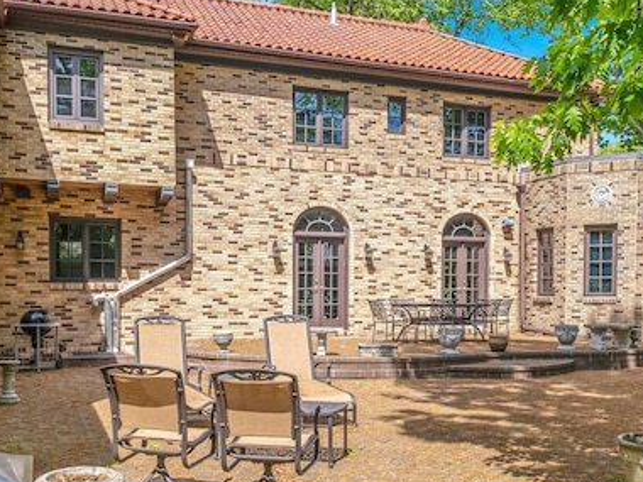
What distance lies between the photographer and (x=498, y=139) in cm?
671

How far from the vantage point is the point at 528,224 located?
18.5m

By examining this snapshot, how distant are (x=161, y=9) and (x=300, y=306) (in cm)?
729

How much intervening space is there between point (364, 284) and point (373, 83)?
5.05 metres

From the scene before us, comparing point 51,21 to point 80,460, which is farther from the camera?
point 51,21

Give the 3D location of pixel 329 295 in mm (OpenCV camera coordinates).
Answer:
(194, 1342, 17104)

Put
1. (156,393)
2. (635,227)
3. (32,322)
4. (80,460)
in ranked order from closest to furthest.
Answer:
(156,393) → (80,460) → (32,322) → (635,227)

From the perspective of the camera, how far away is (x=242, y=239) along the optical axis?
53.5 ft

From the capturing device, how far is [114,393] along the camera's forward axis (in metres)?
5.91

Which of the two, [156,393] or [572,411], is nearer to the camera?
[156,393]

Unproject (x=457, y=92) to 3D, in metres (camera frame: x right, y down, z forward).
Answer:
(3.59, -3.90, 18.29)

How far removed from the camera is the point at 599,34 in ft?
17.8

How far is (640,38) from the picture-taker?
4.80m

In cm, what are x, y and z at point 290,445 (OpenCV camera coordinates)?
(-25, 166, 558)

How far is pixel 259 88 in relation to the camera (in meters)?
16.6

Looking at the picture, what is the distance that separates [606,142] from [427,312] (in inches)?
754

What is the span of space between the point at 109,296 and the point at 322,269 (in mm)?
5078

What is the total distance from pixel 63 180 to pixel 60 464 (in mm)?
8508

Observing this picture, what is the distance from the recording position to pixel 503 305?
57.8 feet

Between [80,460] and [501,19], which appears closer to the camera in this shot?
[80,460]

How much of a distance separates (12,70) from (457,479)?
11.8 m

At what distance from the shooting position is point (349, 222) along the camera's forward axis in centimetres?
1720

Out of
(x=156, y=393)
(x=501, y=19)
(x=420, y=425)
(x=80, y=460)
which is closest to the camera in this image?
(x=156, y=393)
